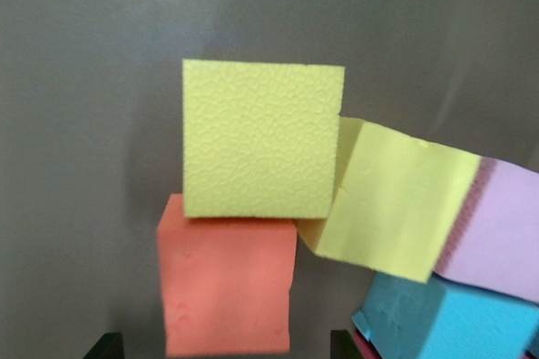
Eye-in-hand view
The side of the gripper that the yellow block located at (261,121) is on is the right.
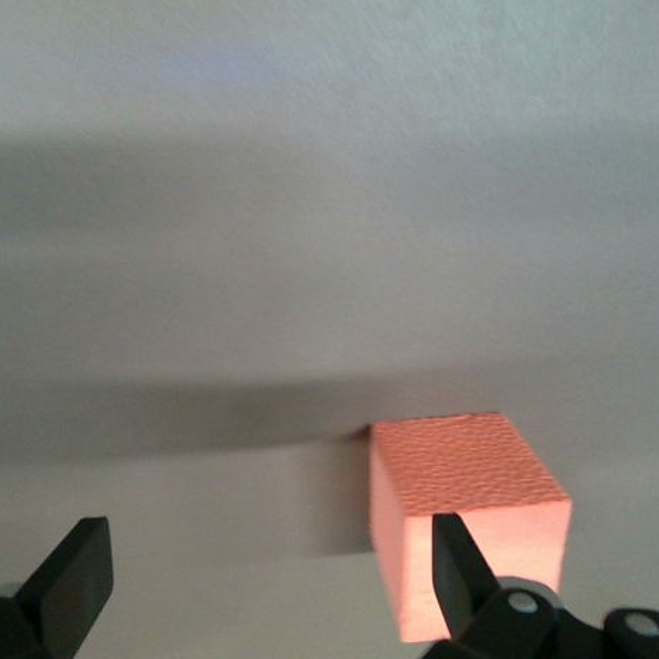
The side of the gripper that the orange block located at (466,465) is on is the right.
